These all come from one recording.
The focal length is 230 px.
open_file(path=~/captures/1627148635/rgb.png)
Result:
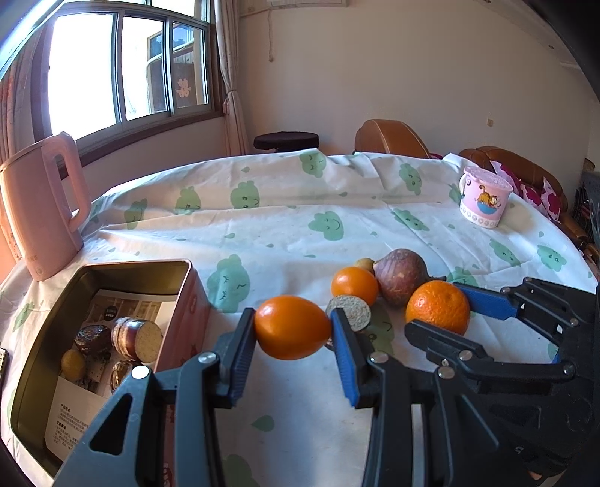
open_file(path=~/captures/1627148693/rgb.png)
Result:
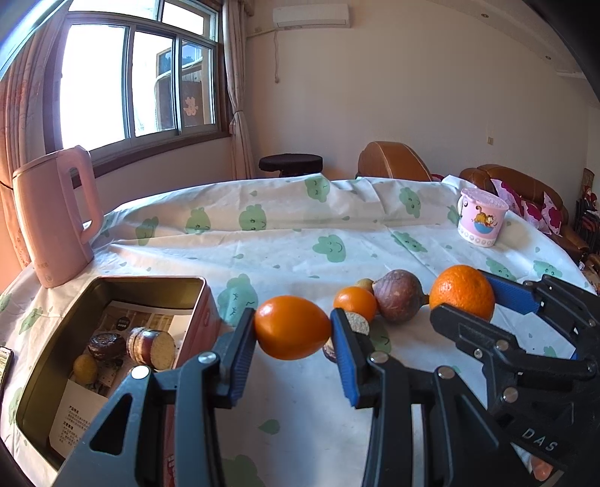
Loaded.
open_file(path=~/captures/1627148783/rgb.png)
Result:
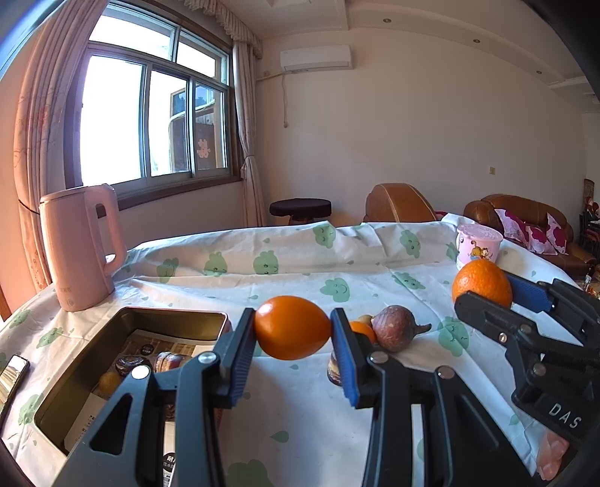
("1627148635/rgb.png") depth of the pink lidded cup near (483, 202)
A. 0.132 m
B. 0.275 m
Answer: B.
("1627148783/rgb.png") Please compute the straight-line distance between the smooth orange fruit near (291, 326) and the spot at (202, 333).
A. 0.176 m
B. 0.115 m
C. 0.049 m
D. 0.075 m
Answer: A.
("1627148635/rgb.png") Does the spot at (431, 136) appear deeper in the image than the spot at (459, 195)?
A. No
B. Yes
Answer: B.
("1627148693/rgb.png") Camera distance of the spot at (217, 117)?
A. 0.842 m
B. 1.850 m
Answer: B.
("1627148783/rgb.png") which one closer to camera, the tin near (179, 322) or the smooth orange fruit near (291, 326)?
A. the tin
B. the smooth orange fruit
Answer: B.
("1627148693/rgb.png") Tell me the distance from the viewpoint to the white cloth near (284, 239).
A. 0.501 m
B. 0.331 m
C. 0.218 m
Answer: B.
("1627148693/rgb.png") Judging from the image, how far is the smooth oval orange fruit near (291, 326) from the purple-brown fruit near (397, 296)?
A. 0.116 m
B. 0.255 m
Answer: A.
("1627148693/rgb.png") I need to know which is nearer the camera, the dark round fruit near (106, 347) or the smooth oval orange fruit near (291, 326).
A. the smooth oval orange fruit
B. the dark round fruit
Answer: A.
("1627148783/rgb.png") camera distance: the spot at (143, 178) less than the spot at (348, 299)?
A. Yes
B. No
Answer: B.
